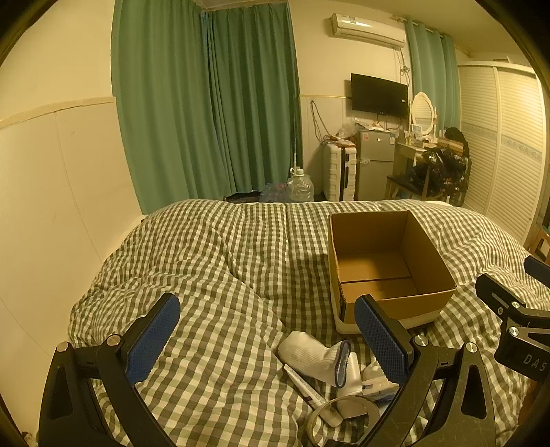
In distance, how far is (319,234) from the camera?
0.525 metres

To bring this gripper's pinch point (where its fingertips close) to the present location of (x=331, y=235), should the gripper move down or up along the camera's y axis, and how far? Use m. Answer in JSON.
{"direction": "up", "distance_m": 0.034}

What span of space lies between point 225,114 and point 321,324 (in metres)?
2.341

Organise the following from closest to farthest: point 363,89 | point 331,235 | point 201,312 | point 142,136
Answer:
1. point 201,312
2. point 331,235
3. point 142,136
4. point 363,89

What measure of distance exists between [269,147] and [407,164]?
161.1cm

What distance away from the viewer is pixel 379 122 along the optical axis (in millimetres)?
1915

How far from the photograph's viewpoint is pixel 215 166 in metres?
2.187

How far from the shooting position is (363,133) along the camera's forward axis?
1.707 m

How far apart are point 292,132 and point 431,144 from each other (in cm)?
166.9

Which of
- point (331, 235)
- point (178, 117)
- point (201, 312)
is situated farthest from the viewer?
point (178, 117)

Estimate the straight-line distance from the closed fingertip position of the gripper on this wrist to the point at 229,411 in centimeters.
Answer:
15.2

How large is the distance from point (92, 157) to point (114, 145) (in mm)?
170

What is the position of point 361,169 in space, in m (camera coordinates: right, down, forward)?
(0.941, -0.651, 1.877)

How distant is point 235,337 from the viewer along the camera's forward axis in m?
0.258

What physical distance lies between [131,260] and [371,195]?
2.175 m

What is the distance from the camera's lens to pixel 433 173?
113.2 centimetres

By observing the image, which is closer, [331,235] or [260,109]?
[331,235]

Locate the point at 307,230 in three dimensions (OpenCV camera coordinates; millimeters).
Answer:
(105, -10, 540)

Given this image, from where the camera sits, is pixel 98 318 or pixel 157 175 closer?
pixel 98 318

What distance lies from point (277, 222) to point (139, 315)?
0.419 metres

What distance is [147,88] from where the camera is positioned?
0.834 meters

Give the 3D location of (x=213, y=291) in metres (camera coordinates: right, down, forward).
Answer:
(-0.090, 0.096, 0.343)

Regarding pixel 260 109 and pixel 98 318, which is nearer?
pixel 98 318

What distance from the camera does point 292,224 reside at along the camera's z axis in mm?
571

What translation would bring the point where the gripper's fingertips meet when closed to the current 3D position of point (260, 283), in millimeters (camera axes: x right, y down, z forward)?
(-12, 65, 300)

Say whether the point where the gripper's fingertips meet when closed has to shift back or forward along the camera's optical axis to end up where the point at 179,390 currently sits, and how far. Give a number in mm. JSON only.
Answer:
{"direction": "forward", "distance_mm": 30}

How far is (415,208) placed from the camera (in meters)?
0.485
